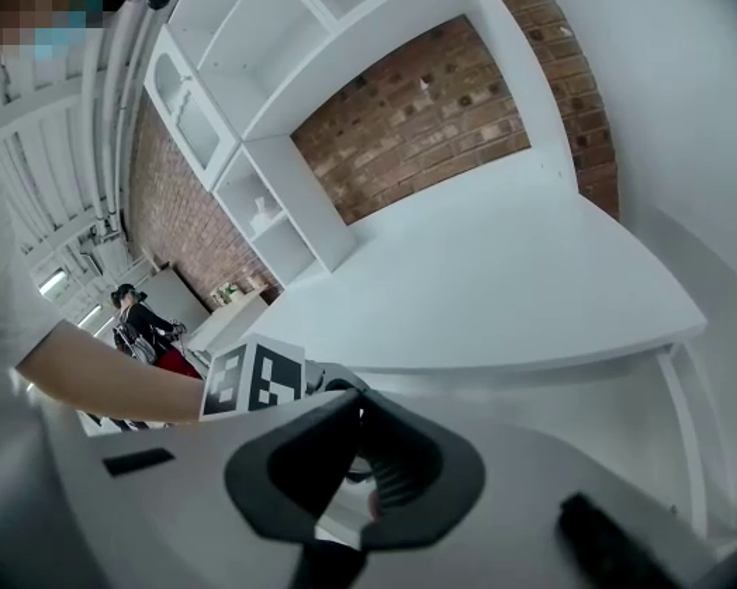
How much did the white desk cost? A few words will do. Can't tell from the photo.
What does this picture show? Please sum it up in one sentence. A wide-angle view over a black gripper shows an empty white desk with shelves against a brick wall, with an arm beside a black-and-white marker and a person in dark clothes and a cap in the background.
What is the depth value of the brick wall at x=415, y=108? 55.2 centimeters
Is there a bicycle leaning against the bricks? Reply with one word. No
